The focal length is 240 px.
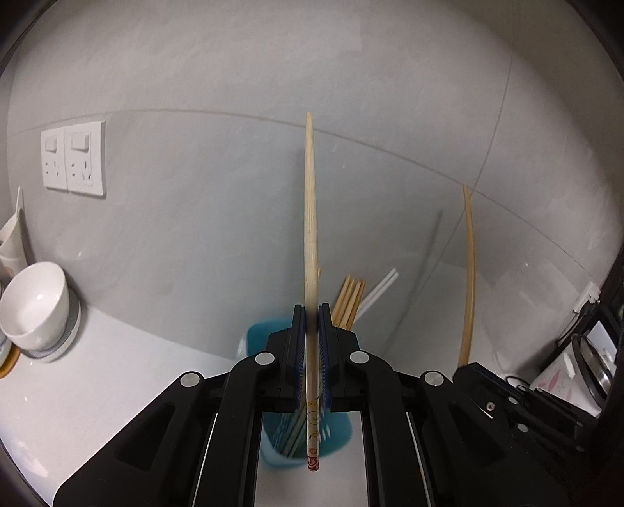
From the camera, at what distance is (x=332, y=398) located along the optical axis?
66 millimetres

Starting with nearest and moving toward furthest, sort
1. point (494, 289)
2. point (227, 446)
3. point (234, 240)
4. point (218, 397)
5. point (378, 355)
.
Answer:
point (227, 446) < point (218, 397) < point (234, 240) < point (494, 289) < point (378, 355)

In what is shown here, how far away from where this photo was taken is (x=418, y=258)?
0.22m

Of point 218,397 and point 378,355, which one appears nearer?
point 218,397

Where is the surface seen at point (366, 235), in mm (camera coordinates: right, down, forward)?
(52, -20, 211)

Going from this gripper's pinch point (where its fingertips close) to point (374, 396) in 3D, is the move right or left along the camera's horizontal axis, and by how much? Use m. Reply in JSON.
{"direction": "right", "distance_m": 0.020}

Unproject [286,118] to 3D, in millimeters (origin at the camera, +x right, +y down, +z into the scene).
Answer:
(-17, -104, 157)

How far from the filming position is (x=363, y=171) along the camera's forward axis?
178 mm

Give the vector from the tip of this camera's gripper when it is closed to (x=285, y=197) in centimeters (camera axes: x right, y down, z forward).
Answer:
(-1.9, -8.4, 6.4)

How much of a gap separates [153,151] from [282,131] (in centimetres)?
12.1

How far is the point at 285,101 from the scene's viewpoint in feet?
0.49

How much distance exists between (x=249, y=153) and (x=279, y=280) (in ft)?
0.42

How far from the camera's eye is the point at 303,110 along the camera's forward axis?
0.15 m

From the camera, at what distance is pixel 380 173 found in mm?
178

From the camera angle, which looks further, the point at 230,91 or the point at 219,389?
the point at 230,91

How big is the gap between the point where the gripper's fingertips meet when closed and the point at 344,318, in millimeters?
118

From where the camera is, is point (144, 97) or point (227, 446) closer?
point (227, 446)

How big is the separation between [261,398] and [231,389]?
10 millimetres

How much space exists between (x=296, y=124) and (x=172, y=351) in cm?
36.1

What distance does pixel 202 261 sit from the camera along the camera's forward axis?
0.768 feet

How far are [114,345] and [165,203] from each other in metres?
0.28

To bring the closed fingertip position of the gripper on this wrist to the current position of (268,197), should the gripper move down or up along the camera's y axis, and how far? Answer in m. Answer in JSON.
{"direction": "up", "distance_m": 0.085}

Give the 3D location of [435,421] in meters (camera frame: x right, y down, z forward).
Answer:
(0.035, 0.045, 0.048)

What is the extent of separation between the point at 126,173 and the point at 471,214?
13.54 inches

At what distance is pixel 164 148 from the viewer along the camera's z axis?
167mm

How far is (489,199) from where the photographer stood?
18.1 cm

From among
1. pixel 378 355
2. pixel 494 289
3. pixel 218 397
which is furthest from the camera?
pixel 378 355
